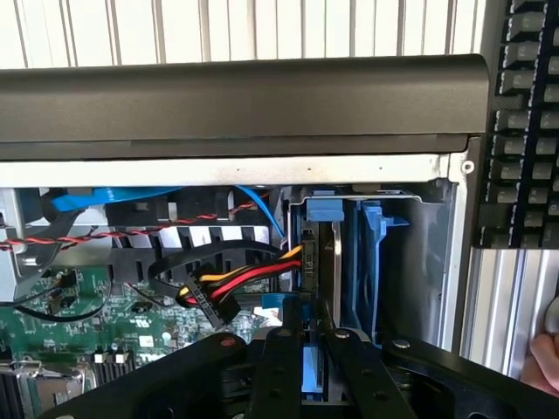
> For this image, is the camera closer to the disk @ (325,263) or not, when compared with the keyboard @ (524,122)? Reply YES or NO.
YES
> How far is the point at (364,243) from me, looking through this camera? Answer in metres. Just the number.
0.201
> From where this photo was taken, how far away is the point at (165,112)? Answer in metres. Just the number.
0.133
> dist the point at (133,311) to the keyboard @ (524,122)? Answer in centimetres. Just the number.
35.8
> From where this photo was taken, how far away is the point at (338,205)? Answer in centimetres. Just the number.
15.2
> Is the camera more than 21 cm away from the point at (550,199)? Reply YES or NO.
YES
